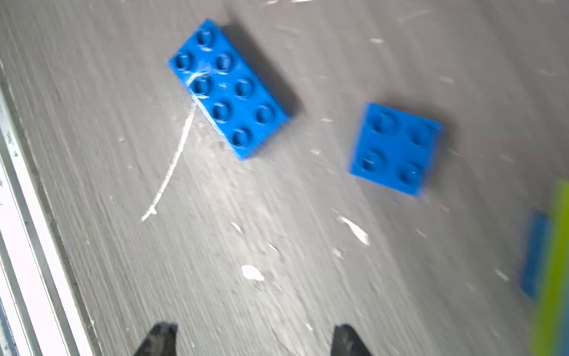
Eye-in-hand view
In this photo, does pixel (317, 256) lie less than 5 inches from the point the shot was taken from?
No.

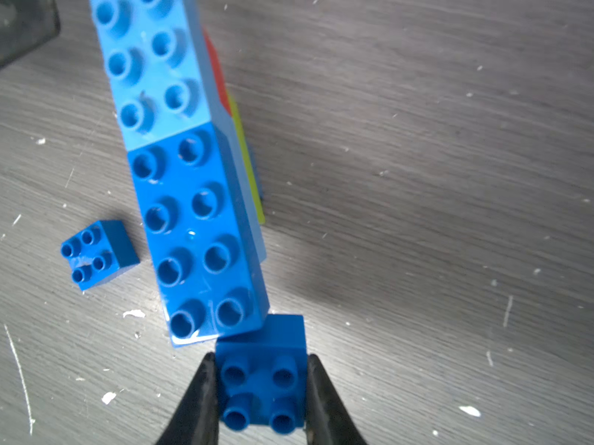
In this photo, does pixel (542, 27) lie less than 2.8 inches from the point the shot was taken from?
No.

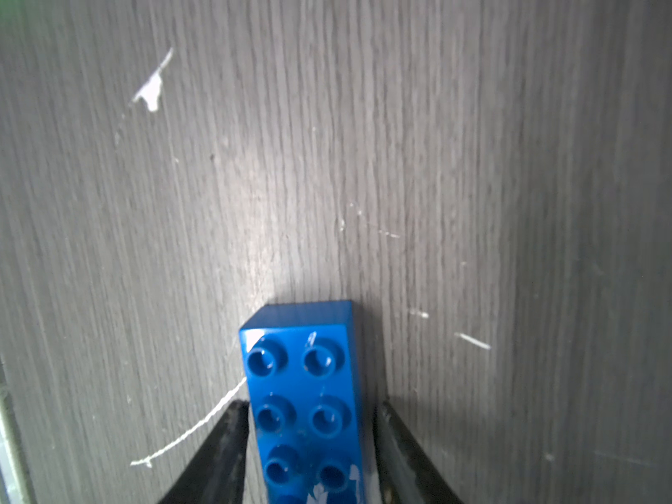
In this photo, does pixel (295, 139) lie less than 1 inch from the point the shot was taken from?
No.

